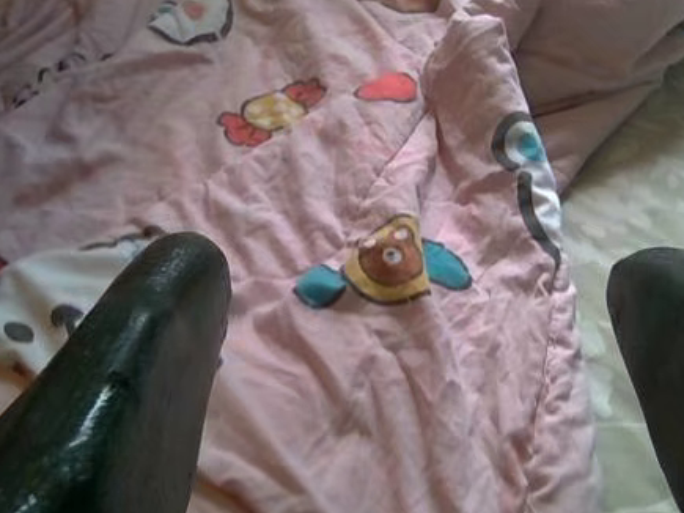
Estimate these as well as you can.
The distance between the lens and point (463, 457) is 0.38 meters.
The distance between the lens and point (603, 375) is 0.44 meters.
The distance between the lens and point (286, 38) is 0.72 meters.
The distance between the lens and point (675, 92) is 0.67 meters.
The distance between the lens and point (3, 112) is 0.65 meters.
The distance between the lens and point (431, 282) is 0.46 meters.
